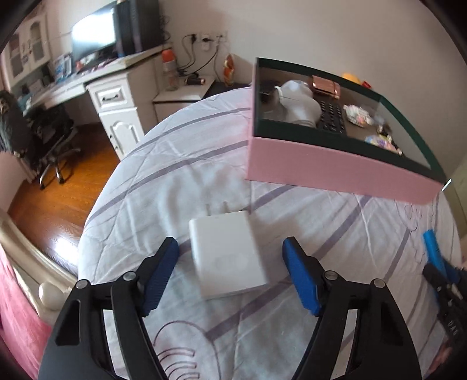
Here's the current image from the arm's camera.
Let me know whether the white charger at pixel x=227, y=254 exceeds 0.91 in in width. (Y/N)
Y

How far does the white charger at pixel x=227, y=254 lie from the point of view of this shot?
Close to 4.1 in.

